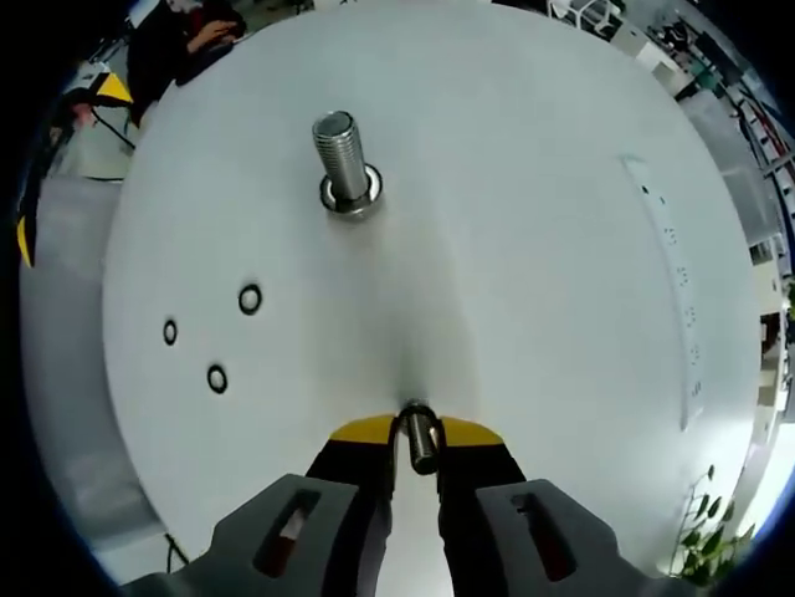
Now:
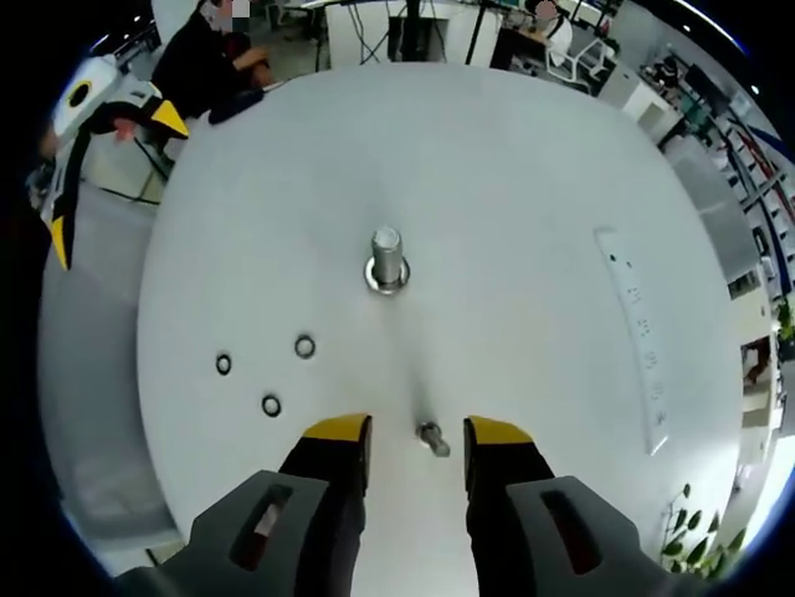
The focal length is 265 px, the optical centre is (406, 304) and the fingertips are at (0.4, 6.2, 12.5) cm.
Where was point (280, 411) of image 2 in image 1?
[226, 385]
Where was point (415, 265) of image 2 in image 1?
[390, 181]
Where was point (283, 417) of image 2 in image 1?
[229, 393]
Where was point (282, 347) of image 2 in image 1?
[226, 302]
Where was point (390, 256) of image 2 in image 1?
[343, 152]
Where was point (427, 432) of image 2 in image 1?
[407, 419]
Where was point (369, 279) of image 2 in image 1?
[327, 198]
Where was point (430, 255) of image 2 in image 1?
[413, 169]
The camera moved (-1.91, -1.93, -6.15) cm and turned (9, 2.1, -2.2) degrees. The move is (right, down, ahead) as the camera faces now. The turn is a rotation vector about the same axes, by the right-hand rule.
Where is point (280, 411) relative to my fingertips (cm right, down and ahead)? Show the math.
Match in image 1: (226, 385)
Lens distortion: too large to triangulate
Estimated depth ≈ 18.1 cm
Right of the camera ≈ -10.1 cm
Down from the camera ≈ 8.5 cm
Offset = (right, down, depth) − fingertips = (-10.1, 8.5, 18.1) − (0.4, 6.2, 12.5) = (-10.5, 2.3, 5.6) cm
Between the fingers? no
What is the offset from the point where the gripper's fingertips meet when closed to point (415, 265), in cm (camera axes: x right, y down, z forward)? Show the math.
Match in image 1: (390, 181)
Lens distortion: too large to triangulate
Estimated depth ≈ 22.3 cm
Right of the camera = (x − centre x) × depth / focal length = (415 − 406) × 22.3 / 265 = 0.8 cm
Down from the camera = (y − centre y) × depth / focal length = (265 − 304) × 22.3 / 265 = -3.3 cm
Offset = (right, down, depth) − fingertips = (0.8, -3.3, 22.3) − (0.4, 6.2, 12.5) = (0.4, -9.5, 9.8) cm
Between the fingers? no
